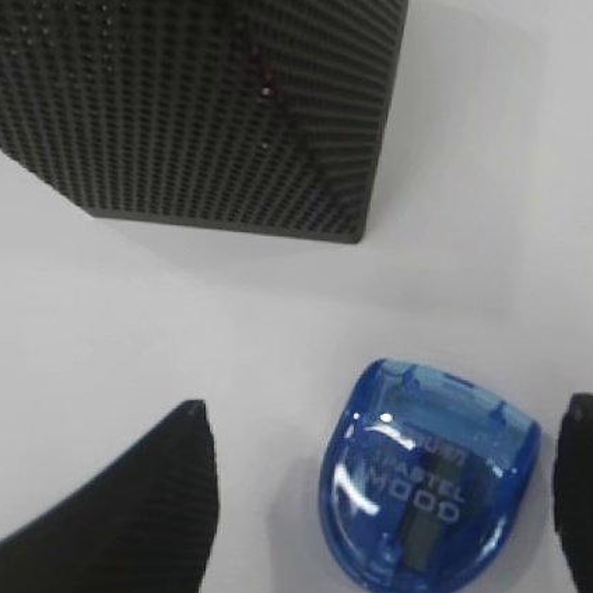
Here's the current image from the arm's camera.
Tell me the distance from the camera to the blue pencil sharpener at (427, 480). Roughly is fine.
12 cm
